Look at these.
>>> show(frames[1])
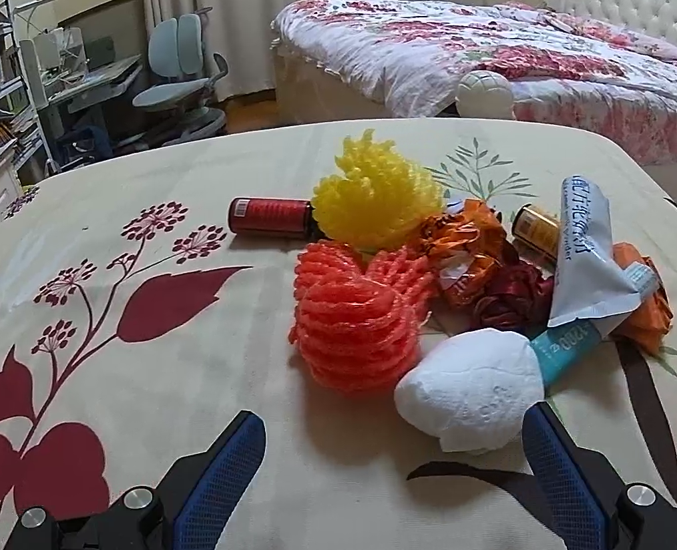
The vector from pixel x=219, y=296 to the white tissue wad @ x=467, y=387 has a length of 148 mm.
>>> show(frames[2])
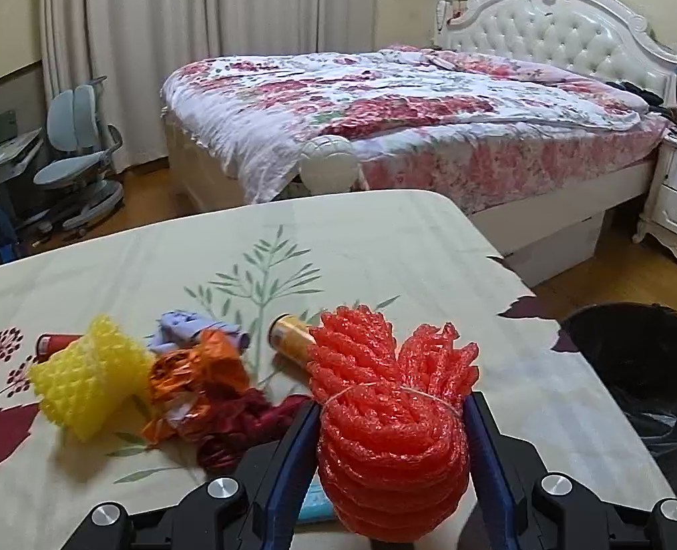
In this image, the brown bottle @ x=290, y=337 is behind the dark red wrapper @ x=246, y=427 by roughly 51 mm.
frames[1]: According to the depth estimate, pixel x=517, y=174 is 303 mm from the camera.
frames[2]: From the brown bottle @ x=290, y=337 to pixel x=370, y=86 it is 1019 mm.
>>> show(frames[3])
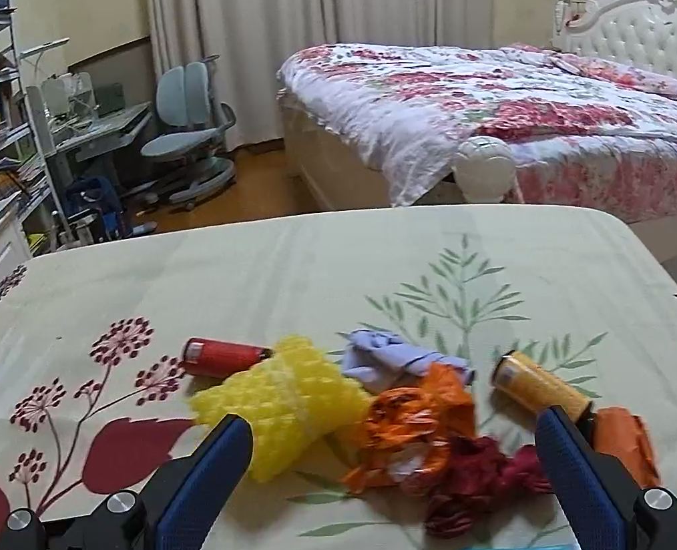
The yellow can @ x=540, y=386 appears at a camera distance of 175 mm.
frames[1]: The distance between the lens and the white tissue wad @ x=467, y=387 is 122 mm.
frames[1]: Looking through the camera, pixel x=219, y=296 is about 221 mm away.
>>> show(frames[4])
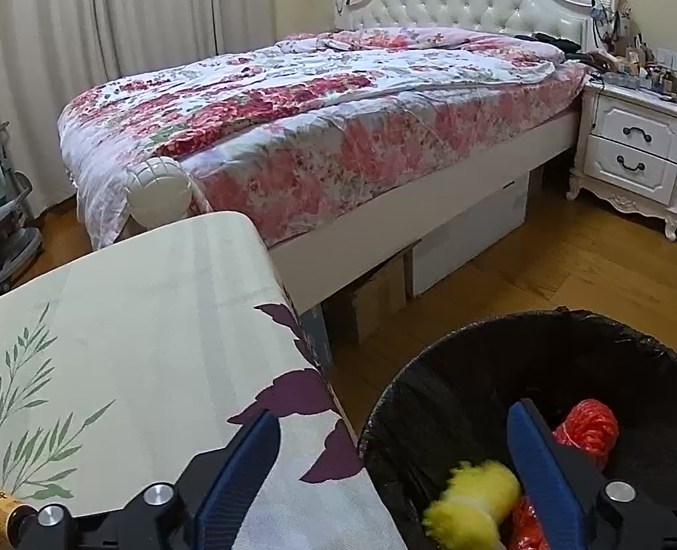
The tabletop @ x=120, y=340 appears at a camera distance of 224 mm.
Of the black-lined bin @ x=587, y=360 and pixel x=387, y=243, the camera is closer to the black-lined bin @ x=587, y=360.
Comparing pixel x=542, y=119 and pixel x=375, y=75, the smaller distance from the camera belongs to pixel x=375, y=75.
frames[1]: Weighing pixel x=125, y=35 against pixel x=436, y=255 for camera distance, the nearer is pixel x=436, y=255.
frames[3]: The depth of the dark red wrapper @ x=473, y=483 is 138 mm.
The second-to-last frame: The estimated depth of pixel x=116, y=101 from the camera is 2324 mm.
